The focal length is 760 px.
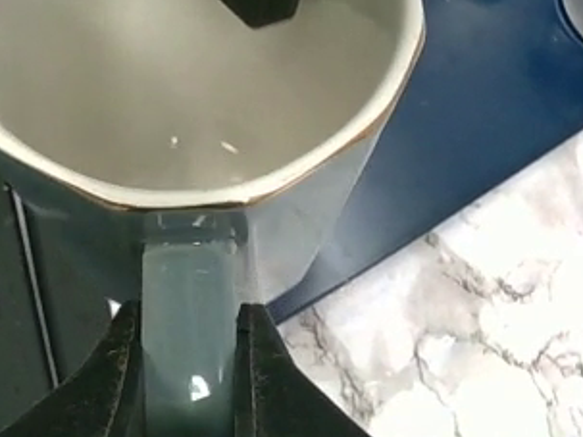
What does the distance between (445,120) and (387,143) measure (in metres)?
0.034

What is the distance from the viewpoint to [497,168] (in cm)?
41.1

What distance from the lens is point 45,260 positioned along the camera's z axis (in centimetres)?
39.4

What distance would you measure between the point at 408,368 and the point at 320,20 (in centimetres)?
27.1

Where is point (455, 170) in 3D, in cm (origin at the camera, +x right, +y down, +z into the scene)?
(8.6, -2.6, 41.0)

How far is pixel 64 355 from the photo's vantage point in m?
0.387

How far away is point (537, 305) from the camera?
0.403m

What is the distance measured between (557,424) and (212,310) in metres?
0.322

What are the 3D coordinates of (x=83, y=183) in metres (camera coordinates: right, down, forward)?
(-0.035, -0.006, 0.125)

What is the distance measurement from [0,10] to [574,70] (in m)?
0.359

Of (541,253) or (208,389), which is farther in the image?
(541,253)

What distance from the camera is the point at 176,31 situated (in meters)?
0.174

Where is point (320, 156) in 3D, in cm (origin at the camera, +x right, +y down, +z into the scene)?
(0.4, -1.0, 12.2)

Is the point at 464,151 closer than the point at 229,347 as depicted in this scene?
No

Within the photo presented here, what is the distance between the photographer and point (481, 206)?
16.14 inches

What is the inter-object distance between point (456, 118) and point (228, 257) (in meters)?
0.307

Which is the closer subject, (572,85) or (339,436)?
(339,436)

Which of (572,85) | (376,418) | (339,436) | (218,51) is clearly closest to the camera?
(339,436)

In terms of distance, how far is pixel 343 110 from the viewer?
0.152 m

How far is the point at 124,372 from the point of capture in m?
0.103

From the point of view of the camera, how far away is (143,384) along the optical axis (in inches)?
4.15

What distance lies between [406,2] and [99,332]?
30.6 cm

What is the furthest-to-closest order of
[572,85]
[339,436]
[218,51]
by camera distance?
1. [572,85]
2. [218,51]
3. [339,436]
